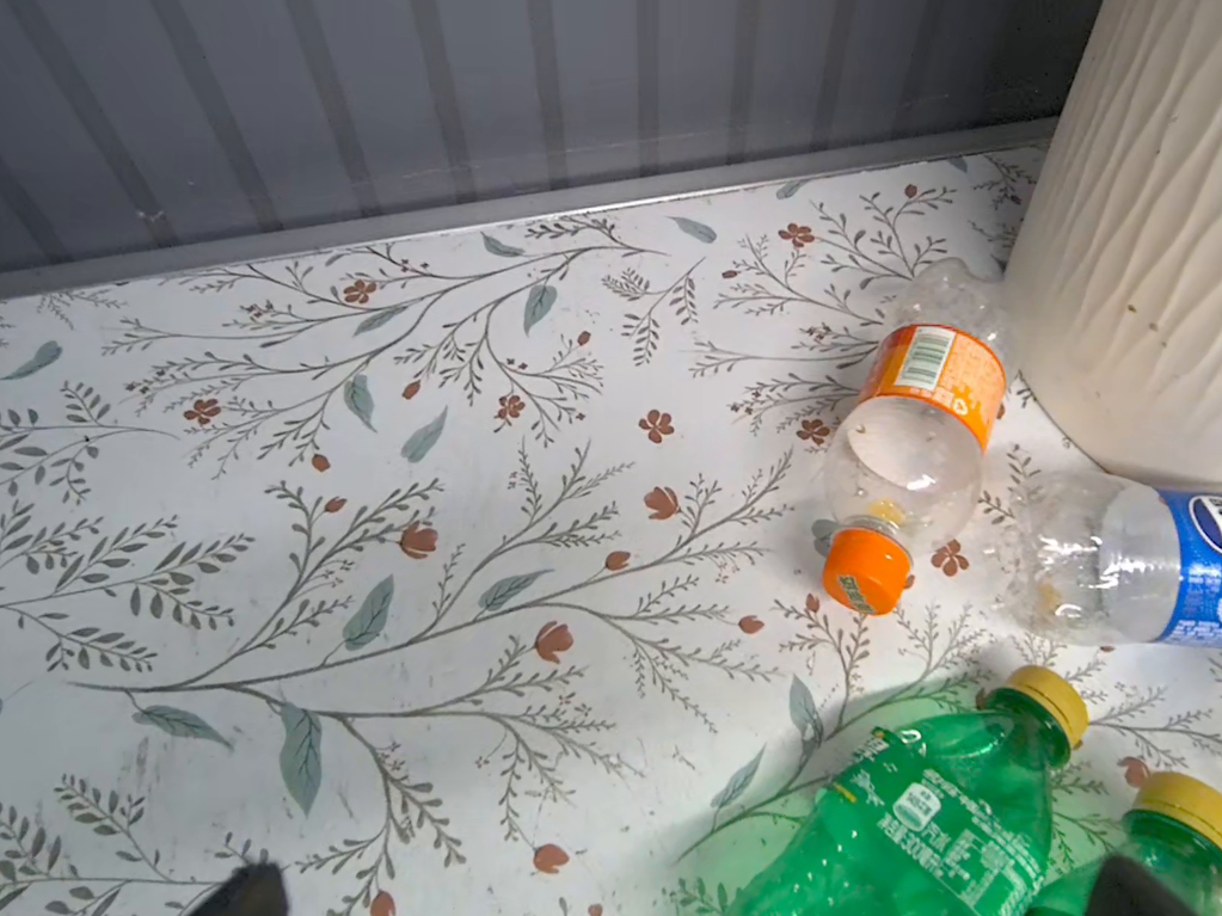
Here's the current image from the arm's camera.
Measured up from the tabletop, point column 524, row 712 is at 0.000 m.
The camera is 0.311 m above the tabletop.
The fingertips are 0.204 m off the tabletop.
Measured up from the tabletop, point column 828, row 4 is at 0.070 m.
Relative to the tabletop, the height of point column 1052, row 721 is 0.030 m.
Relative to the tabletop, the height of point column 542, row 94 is 0.038 m.
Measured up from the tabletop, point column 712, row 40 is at 0.058 m.
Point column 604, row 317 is 0.000 m above the tabletop.
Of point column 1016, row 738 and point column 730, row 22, point column 730, row 22 is higher.
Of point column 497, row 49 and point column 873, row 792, point column 497, row 49 is higher.
